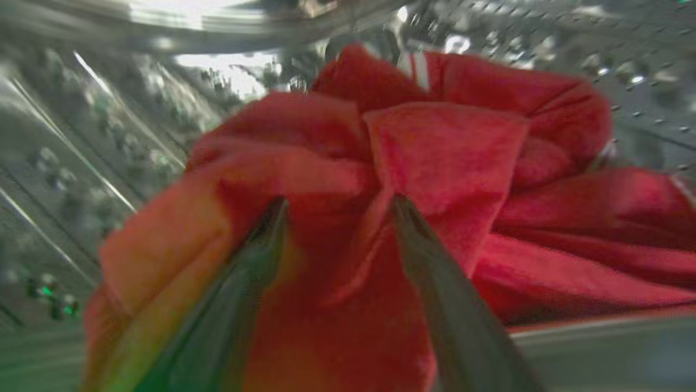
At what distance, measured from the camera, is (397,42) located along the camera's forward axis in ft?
0.927

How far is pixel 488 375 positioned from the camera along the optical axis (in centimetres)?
5.2
